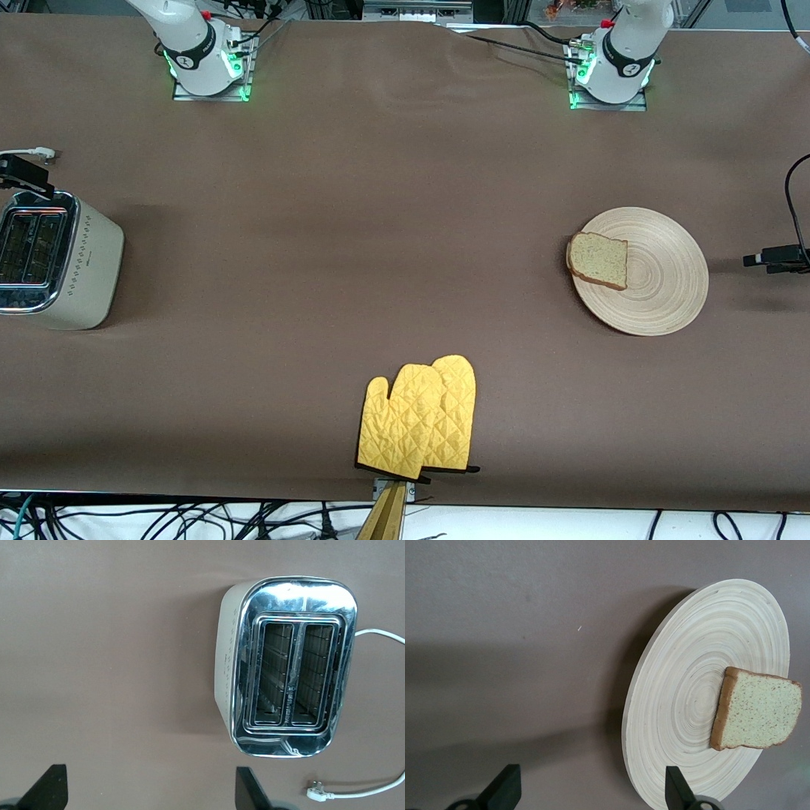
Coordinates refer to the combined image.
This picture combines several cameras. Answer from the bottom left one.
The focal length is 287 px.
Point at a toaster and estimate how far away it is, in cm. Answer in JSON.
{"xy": [289, 667], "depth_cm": 38.2}
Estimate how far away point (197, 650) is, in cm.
54.9
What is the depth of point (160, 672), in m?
0.56
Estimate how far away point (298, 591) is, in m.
0.35
